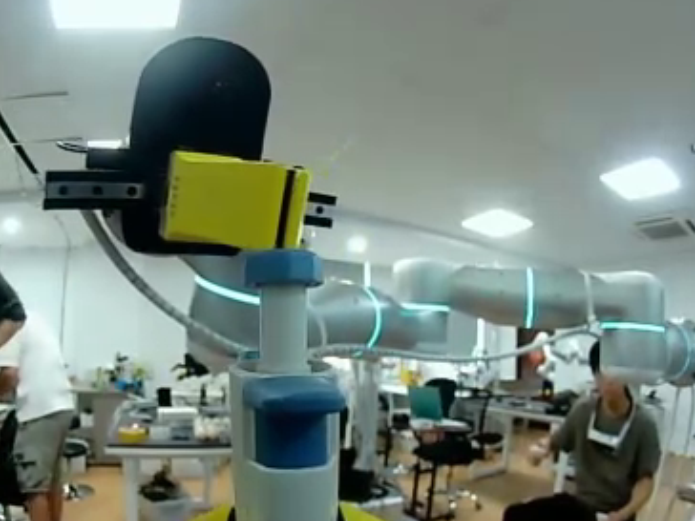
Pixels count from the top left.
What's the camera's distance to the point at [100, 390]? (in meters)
3.15 meters
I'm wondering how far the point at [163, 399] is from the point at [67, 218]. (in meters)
2.77 meters
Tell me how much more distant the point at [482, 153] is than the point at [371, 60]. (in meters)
0.96 meters
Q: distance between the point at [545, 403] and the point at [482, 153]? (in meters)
2.08 meters
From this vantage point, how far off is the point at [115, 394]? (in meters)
3.12 meters
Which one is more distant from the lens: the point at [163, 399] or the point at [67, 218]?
the point at [67, 218]
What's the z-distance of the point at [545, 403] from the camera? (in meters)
3.04 meters
